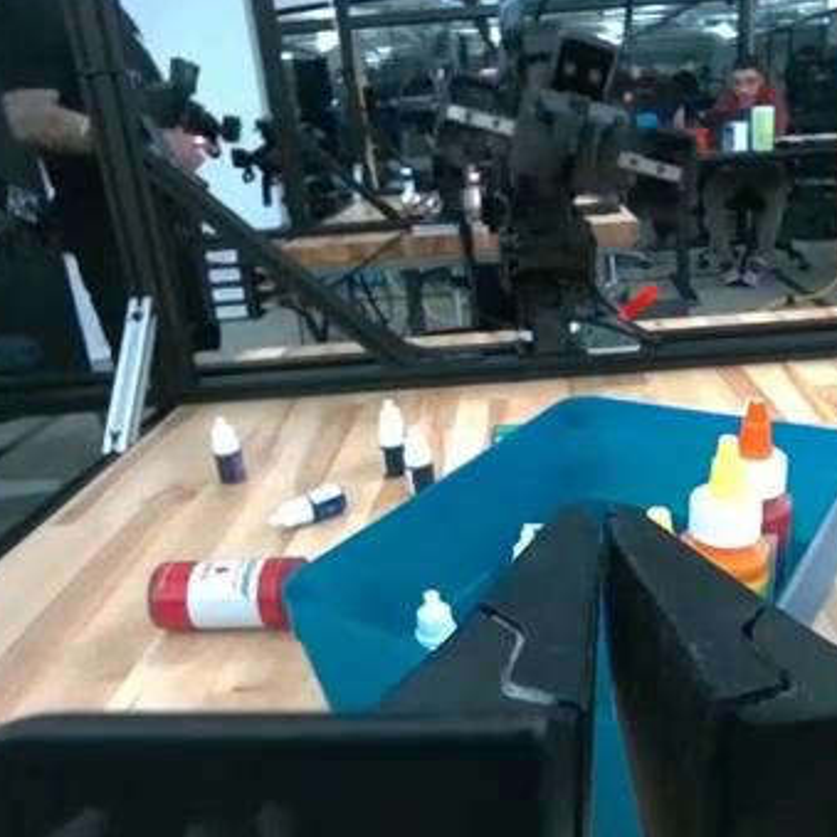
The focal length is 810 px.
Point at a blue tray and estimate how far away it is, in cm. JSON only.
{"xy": [606, 450], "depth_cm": 52.2}
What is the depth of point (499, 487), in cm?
46.7
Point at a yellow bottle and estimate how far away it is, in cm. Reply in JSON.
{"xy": [722, 537], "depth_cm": 29.9}
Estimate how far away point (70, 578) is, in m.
0.475
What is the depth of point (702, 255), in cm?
390.8
